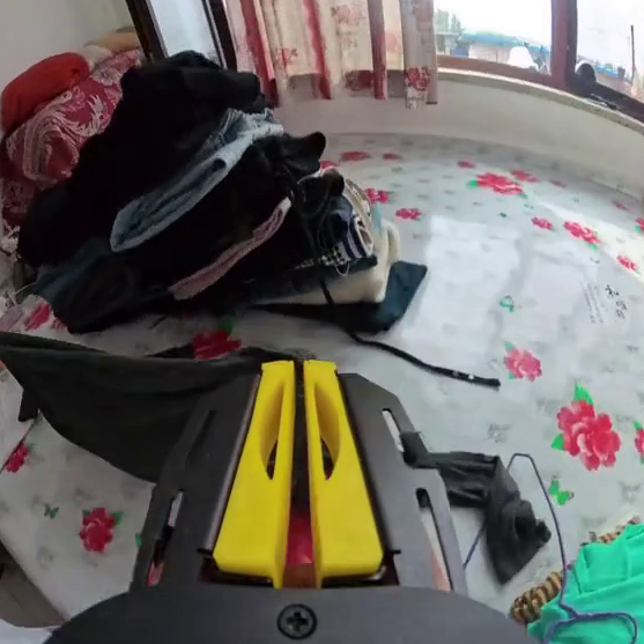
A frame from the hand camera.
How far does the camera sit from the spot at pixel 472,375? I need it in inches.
21.4 inches.
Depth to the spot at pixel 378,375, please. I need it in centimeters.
56.0 centimeters.
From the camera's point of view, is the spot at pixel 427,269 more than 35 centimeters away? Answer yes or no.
Yes.
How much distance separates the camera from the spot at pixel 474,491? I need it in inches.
15.3 inches.
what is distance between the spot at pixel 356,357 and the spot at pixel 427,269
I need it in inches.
11.5 inches.
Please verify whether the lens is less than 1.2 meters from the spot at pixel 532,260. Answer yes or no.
Yes.
